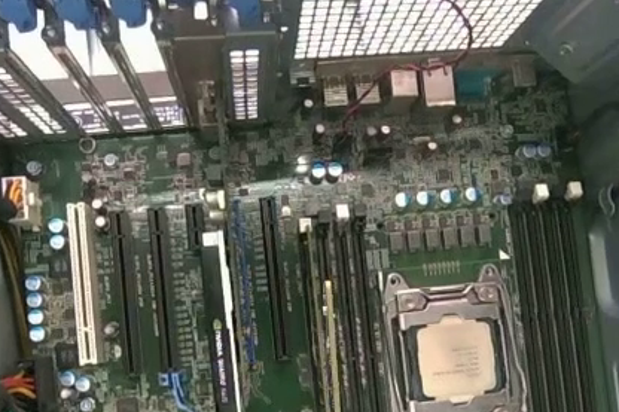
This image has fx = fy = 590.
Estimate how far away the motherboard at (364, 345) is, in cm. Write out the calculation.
Real size ≈ 30.4 cm
Edges: (60, 379), (595, 321)
Size in pixels = √((595 − 60)² + (379 − 321)²) = 538 px
Distance from the camera = focal length × real size ÷ size in pixels = 590 × 30.4 ÷ 538 = 33.3 cm
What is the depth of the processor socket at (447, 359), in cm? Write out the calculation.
Real size ≈ 7.5 cm
Edges: (388, 364), (517, 354)
Size in pixels = √((517 − 388)² + (364 − 354)²) = 129 px
Distance from the camera = focal length × real size ÷ size in pixels = 590 × 7.5 ÷ 129 = 34.3 cm
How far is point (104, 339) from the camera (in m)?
0.32
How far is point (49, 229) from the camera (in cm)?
31.9
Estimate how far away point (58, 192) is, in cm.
32.3
